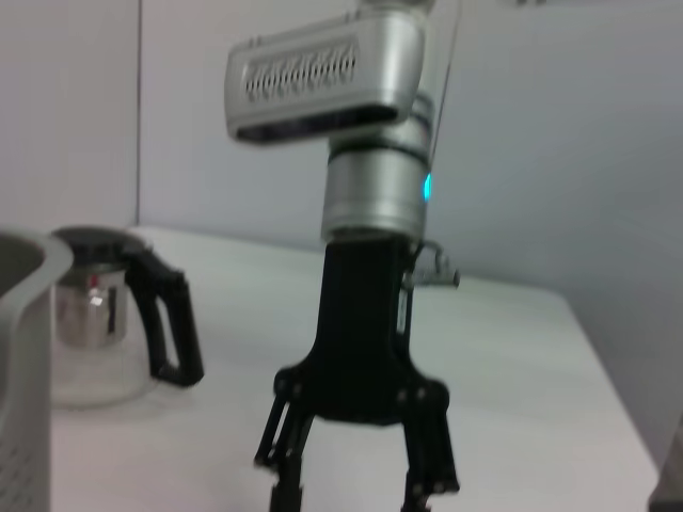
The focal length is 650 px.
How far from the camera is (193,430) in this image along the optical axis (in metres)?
0.485

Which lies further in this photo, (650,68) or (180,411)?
(650,68)

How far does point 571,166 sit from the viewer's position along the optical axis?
2.801ft

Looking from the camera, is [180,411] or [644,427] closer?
[180,411]

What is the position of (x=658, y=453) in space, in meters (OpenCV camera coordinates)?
(0.492, 0.294, 0.996)

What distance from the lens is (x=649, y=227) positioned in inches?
34.40

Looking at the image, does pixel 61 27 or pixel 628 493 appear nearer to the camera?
pixel 628 493

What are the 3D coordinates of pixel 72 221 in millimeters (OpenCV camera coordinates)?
(-306, -46, 763)

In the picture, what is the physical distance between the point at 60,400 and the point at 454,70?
0.595 meters

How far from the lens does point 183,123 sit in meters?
0.867

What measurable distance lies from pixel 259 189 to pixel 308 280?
168 mm

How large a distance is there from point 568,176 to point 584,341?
241mm

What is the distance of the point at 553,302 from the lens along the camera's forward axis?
837mm

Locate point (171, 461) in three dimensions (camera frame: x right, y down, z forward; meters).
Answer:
(-0.112, 0.138, 0.449)

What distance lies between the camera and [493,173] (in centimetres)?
86.5

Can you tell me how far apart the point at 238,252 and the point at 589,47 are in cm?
50.8

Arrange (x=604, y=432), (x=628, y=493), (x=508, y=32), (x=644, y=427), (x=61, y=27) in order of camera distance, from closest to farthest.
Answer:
(x=628, y=493), (x=604, y=432), (x=61, y=27), (x=508, y=32), (x=644, y=427)

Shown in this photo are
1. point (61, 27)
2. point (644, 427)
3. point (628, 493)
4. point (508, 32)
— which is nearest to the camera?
point (628, 493)

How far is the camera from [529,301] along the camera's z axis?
82.7 centimetres

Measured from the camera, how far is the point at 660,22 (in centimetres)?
78.3

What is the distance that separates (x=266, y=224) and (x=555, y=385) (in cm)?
45.4

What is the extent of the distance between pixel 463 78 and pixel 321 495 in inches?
22.64

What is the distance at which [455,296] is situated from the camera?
814mm
